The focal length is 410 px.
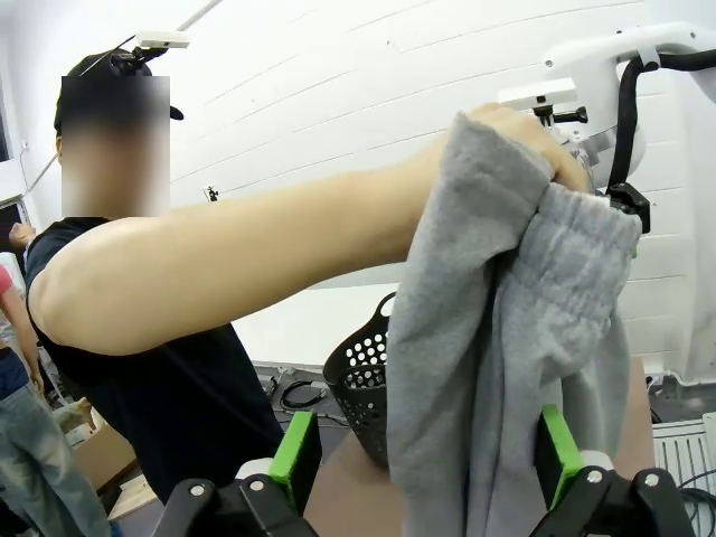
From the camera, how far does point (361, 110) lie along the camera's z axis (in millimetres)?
1416

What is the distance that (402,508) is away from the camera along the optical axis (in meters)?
0.54

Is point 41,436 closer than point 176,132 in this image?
Yes

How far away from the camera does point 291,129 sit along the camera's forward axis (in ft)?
5.19

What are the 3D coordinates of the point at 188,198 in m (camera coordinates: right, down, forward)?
(-0.916, -0.414, 2.053)

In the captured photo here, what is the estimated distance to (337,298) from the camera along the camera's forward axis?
1481mm

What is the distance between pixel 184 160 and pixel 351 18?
117.5 cm

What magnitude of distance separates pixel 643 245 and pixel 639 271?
0.10m

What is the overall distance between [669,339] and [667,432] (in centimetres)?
91.8

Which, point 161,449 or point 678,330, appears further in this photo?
point 678,330

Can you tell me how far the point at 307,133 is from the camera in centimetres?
155.9

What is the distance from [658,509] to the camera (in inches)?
2.55

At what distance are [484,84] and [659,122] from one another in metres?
0.64

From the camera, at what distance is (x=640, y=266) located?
125.9 cm

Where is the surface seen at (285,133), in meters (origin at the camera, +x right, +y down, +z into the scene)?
(-0.295, -0.587, 1.602)

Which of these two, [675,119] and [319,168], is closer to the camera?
[675,119]

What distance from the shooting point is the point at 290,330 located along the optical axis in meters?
1.33
